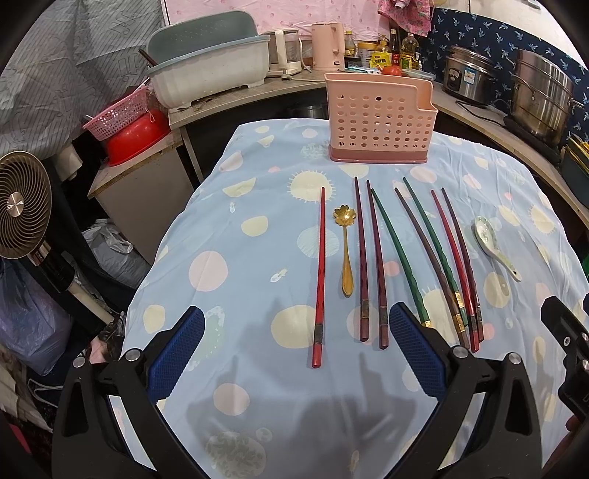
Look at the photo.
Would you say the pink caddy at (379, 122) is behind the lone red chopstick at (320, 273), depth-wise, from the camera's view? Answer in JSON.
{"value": true}

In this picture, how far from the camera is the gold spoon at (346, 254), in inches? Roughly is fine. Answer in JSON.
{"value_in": 10}

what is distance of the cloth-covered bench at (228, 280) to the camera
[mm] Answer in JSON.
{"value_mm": 233}

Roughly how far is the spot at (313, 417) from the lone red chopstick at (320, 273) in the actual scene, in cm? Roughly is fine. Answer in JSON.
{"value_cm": 14}

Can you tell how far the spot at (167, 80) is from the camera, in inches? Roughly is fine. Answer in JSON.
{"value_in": 18}

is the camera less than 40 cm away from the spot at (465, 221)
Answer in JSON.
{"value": true}

